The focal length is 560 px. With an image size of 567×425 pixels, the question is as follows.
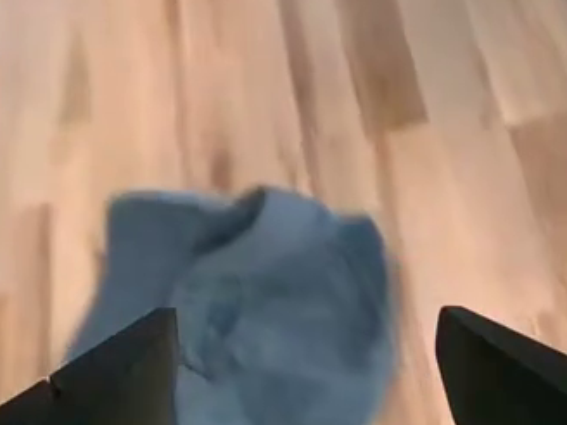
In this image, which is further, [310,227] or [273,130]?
[273,130]

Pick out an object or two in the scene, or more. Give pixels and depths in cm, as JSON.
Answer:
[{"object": "hat", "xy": [265, 336], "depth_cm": 36.0}]

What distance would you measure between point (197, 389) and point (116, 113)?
0.259 meters

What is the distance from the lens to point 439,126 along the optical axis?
0.382m

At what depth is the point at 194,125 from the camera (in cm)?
45.2

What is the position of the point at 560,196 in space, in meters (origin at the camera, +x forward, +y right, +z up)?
(0.340, 0.165, 0.010)

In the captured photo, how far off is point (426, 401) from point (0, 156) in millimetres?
429

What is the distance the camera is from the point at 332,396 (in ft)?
1.058

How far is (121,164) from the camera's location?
46.4 centimetres

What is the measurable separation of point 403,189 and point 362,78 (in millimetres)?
94

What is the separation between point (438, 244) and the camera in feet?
1.165

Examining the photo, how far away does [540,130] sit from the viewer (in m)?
0.358

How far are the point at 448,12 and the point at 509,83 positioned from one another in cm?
7.3

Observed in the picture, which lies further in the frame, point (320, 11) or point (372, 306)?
point (320, 11)

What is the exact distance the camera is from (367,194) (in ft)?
1.254

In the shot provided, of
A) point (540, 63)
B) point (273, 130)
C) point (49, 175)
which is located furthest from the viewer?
point (49, 175)

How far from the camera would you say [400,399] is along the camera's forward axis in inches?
13.02

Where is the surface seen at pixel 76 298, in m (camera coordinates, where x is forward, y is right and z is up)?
(0.431, -0.162, -0.067)
